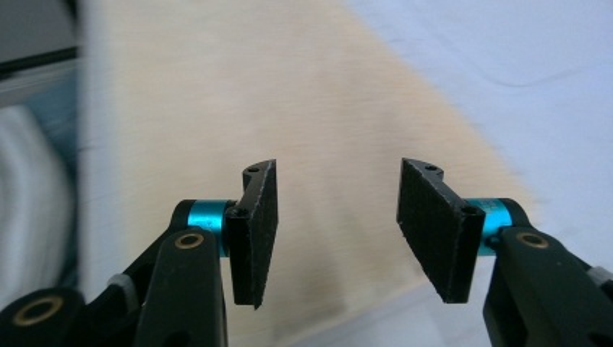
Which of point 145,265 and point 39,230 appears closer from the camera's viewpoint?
point 145,265

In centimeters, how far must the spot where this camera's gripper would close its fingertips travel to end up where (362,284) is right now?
6.4

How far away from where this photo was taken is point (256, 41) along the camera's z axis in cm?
25.5

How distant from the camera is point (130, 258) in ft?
0.53

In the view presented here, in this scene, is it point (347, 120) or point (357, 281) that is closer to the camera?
point (357, 281)

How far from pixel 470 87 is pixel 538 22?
0.350 ft

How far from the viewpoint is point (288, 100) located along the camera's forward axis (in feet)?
0.71

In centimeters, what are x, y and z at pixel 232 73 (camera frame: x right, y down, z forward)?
(-5.5, -7.5, 23.5)

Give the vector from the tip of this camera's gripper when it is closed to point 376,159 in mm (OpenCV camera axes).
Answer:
(34, -15, 78)

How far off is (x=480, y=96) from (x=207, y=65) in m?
0.20

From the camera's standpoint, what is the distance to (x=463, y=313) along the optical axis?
5.69 inches

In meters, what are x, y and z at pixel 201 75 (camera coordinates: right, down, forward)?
(-0.078, -0.073, 0.234)

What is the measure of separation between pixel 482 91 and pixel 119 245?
0.25 m

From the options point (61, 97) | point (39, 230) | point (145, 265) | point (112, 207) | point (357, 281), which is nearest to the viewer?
point (145, 265)

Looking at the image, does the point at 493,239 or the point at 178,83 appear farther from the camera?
the point at 178,83

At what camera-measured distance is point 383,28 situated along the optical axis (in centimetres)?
25.9

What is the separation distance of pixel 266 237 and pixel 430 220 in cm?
4.5

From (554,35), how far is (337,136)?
20.3 cm

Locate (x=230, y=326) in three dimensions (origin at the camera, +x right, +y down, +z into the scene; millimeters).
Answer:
(-35, 70, 144)

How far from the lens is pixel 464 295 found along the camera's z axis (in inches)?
2.98

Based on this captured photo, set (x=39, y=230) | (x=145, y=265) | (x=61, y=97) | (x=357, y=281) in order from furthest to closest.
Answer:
(x=61, y=97)
(x=39, y=230)
(x=357, y=281)
(x=145, y=265)

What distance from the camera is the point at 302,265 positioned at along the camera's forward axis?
0.16 m

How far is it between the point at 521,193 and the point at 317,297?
0.13 m

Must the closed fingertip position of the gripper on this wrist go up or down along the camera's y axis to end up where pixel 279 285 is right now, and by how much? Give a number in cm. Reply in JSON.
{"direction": "down", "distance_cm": 4.8}

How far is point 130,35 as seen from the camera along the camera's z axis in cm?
26.6

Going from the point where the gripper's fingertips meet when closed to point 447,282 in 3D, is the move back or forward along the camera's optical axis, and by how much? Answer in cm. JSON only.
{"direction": "back", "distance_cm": 3.6}

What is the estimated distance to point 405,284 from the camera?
0.15 m
